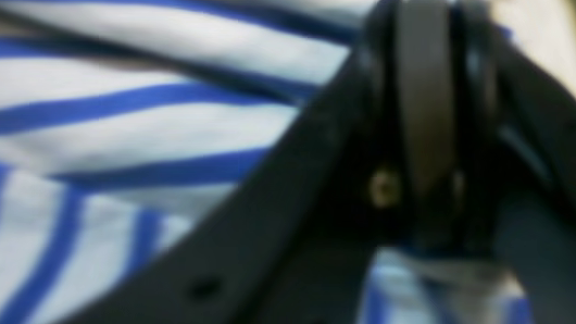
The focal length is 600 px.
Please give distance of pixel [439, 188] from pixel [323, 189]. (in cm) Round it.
It comes to 3 cm.
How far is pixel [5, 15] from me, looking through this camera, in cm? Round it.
Close to 14 cm.
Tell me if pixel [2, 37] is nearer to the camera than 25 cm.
Yes
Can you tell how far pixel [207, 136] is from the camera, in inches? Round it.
5 in or so.
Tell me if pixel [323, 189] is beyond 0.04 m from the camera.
Yes
